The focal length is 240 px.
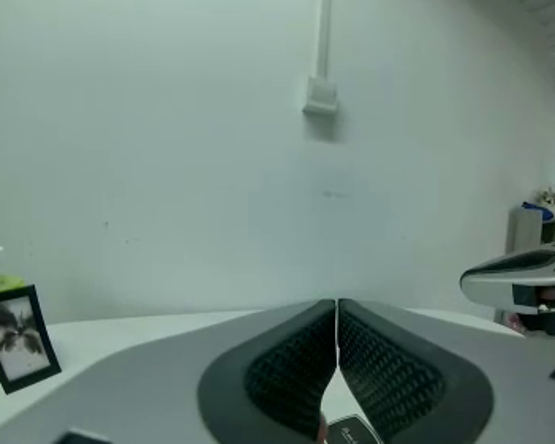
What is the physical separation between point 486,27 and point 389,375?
1582 millimetres

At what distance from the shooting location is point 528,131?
0.809 meters

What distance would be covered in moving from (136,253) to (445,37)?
4.405ft

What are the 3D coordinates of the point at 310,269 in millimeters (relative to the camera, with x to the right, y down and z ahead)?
(91, 137, 682)

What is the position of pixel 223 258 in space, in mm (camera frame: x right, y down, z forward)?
(-140, 95, 640)

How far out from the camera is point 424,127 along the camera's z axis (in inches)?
27.03

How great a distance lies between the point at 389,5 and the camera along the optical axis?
0.598 metres

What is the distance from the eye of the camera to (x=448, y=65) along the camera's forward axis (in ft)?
2.198

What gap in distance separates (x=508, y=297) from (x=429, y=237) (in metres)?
0.707

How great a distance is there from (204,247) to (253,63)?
19.91 inches

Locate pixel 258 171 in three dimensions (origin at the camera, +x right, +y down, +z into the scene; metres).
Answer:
(-0.052, -0.131, 0.624)

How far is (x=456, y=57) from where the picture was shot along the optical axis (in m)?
0.671

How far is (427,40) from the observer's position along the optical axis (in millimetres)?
640

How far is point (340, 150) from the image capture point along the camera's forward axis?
0.650 m

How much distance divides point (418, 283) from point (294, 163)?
61.3 centimetres

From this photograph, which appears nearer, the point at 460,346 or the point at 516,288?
the point at 460,346

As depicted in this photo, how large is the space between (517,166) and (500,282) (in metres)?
1.279

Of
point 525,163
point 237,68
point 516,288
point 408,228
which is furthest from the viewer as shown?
point 525,163

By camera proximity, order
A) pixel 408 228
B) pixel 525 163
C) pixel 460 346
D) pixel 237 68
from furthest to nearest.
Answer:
pixel 525 163
pixel 408 228
pixel 237 68
pixel 460 346

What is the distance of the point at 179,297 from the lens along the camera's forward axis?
2.076ft

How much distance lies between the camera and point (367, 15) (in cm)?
59.4

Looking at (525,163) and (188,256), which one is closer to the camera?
(188,256)

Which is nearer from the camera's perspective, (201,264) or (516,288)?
(516,288)
